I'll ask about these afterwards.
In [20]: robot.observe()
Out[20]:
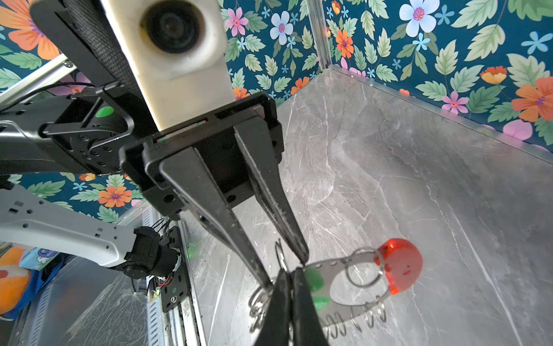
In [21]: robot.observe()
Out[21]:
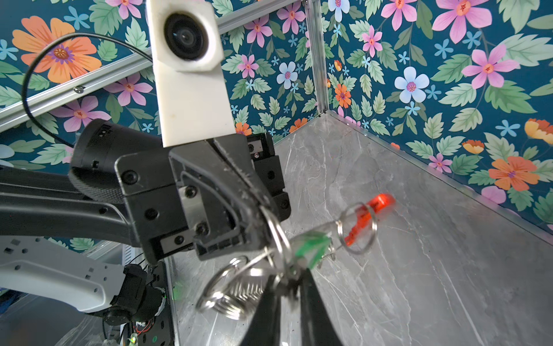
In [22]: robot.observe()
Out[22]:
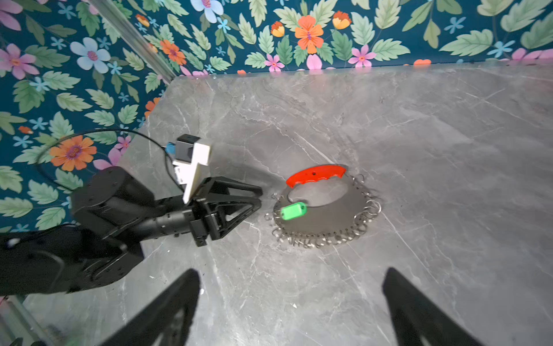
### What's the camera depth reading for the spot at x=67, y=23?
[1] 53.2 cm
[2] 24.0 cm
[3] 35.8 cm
1

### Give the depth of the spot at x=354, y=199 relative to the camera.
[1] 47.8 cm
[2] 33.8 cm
2

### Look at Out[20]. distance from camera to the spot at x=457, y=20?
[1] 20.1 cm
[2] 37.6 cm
2

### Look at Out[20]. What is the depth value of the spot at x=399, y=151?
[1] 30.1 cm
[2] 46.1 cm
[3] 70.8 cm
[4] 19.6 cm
2

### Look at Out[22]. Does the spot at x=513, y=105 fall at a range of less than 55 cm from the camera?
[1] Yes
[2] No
1

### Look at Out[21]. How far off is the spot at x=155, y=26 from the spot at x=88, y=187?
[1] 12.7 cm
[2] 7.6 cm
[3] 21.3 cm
1

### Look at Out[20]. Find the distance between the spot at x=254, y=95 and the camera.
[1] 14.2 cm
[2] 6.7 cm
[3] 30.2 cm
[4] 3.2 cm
1

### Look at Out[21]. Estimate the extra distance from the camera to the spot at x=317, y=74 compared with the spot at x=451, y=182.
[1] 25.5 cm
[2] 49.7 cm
1

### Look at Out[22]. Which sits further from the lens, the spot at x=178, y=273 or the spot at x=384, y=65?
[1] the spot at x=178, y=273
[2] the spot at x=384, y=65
2

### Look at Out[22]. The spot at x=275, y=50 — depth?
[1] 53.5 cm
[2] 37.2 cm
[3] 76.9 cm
1

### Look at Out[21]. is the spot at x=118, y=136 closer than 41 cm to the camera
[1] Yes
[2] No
1

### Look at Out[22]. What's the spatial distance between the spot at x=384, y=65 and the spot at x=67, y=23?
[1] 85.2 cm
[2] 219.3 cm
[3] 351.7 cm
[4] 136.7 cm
1

